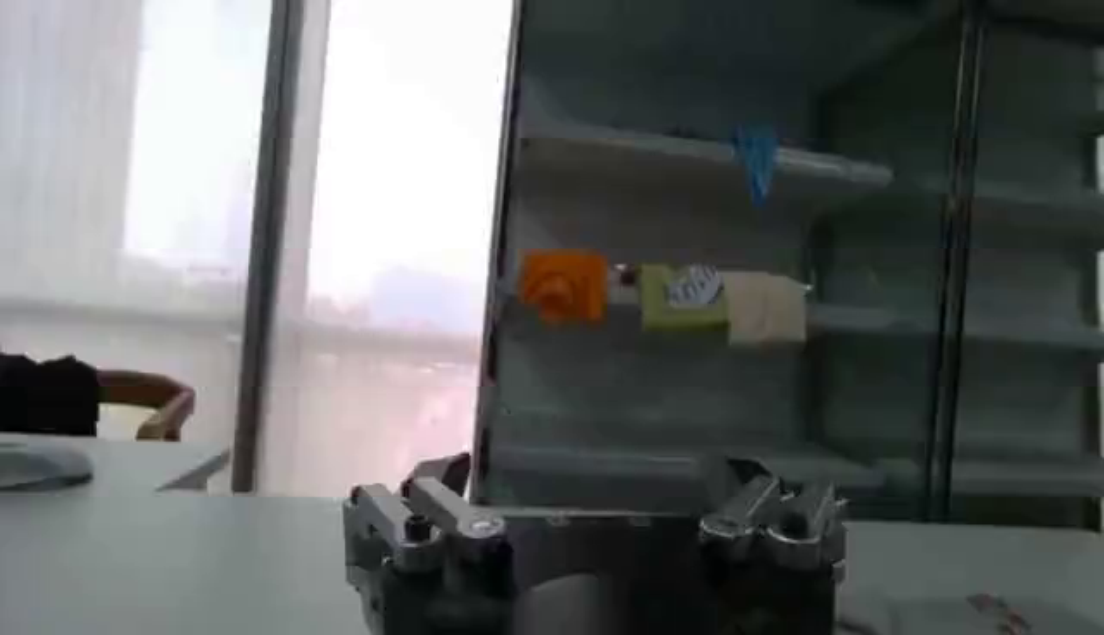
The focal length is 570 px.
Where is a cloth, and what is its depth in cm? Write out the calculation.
Position in the image: (765, 295)
Edge pixels: (764, 273), (764, 344)
Size in pixels = 344 - 273 = 71 px
Real size: about 15.8 cm
Distance from the camera = focal length * real size / size in pixels = 570 * 15.8 / 71 = 126.8 cm
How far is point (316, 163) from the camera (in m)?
1.721
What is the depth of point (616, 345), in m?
1.586
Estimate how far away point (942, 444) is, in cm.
119.2
